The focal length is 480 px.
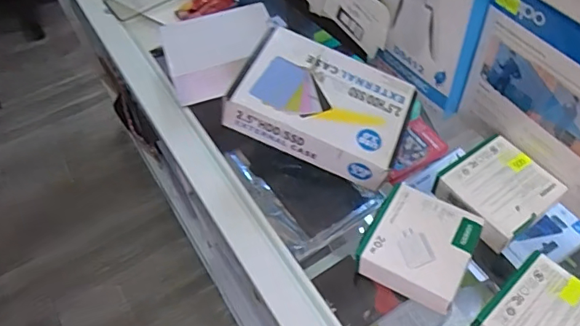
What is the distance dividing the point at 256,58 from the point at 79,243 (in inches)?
53.89

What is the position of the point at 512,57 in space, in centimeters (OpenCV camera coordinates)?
(17.7, -8.4, 36.7)

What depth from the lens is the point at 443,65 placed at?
1.371 ft

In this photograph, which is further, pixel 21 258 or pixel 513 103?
pixel 21 258

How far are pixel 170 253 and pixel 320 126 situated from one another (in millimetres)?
1271

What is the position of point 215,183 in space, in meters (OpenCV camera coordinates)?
(-0.065, 0.018, 0.435)

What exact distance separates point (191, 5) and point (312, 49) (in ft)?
0.681

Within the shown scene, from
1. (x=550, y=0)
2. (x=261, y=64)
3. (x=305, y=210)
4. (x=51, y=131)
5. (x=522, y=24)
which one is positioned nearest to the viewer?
(x=550, y=0)

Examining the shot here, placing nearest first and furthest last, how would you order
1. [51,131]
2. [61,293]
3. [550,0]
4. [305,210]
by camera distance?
[550,0] → [305,210] → [61,293] → [51,131]

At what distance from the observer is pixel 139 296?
58.52 inches

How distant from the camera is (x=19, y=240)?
5.190ft

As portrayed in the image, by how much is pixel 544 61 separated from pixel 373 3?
0.174 m

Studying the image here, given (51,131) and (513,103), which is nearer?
(513,103)

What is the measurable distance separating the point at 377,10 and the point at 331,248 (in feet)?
1.143

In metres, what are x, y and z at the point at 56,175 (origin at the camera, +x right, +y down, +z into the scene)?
(-0.788, 0.042, 1.702)

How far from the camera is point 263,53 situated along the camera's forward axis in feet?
1.408

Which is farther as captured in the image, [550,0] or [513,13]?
[513,13]

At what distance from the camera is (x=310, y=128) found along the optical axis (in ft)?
1.314

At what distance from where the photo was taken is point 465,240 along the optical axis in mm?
355

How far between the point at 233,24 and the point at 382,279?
1.056ft

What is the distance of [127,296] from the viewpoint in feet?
4.886

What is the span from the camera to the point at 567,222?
0.563m

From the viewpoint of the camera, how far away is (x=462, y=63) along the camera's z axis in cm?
40.7
